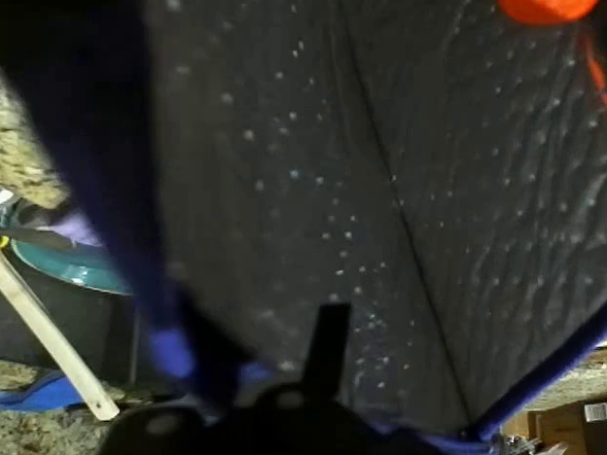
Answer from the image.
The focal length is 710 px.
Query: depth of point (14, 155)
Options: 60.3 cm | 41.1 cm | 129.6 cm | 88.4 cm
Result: 41.1 cm
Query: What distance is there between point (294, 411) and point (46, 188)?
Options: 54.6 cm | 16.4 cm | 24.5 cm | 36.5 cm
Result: 36.5 cm
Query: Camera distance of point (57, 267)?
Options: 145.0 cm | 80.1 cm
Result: 80.1 cm
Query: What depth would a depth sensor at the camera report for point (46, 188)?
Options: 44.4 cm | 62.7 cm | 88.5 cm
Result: 44.4 cm
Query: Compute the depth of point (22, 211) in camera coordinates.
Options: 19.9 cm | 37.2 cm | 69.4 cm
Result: 69.4 cm
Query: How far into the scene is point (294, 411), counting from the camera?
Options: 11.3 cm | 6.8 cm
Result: 11.3 cm
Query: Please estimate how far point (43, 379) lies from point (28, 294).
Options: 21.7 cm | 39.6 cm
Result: 21.7 cm
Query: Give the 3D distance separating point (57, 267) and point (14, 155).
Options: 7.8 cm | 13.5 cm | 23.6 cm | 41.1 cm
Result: 41.1 cm
